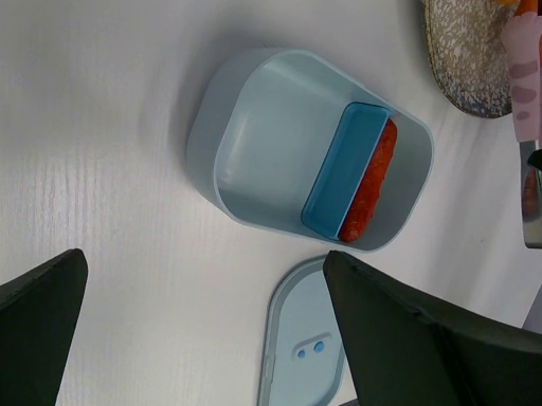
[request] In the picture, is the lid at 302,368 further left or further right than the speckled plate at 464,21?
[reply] left
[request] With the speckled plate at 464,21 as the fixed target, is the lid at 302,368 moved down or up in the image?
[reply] up
